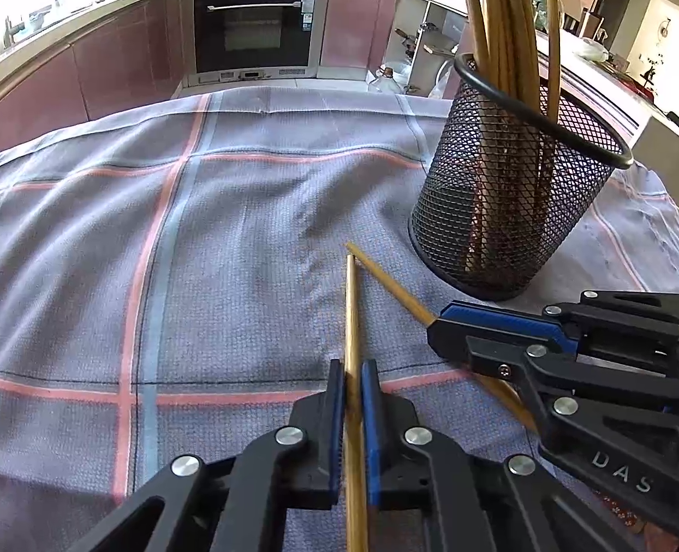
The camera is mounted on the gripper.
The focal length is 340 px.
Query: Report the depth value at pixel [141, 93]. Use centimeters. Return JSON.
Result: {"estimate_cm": 110.9}
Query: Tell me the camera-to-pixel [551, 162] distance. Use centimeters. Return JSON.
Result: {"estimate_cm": 9.9}
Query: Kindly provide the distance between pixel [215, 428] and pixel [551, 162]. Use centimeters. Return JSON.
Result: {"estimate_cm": 15.6}
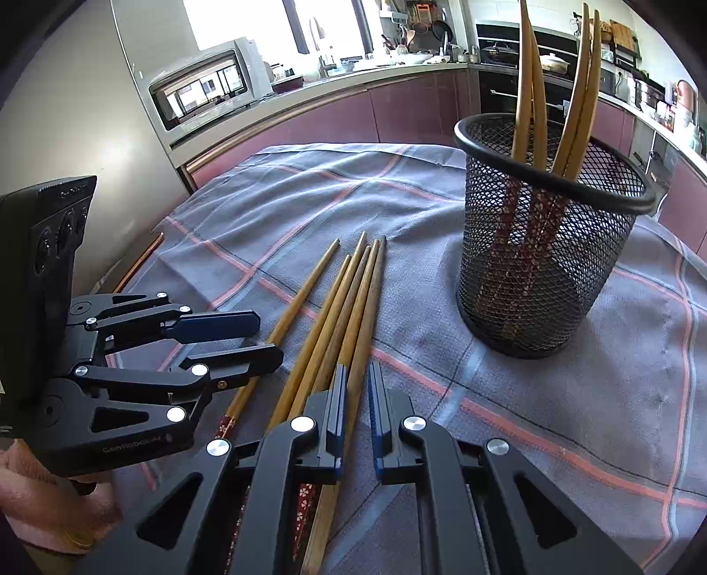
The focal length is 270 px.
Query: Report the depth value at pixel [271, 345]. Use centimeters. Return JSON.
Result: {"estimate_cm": 13.8}
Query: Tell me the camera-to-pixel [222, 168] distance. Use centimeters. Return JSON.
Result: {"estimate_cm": 52.7}
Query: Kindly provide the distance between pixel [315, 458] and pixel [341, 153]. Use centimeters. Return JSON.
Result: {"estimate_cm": 34.7}
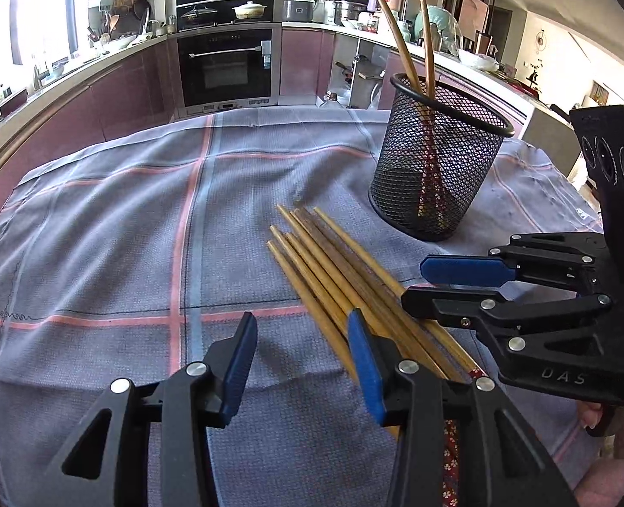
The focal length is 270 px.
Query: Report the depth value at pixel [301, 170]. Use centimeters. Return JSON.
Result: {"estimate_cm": 21.1}
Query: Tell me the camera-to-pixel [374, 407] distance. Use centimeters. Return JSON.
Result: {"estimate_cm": 7.2}
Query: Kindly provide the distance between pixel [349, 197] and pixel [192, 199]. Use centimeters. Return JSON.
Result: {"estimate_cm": 11.9}
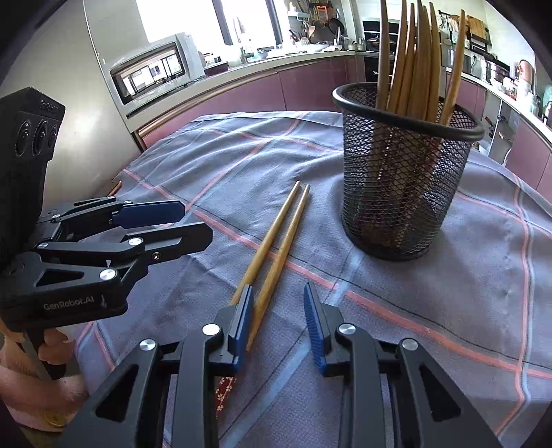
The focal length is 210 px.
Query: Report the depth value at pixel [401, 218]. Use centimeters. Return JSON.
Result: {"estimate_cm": 10.4}
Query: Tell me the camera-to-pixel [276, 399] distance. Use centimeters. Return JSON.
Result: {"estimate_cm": 9.0}
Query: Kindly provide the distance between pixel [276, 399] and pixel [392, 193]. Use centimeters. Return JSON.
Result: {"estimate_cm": 12.5}
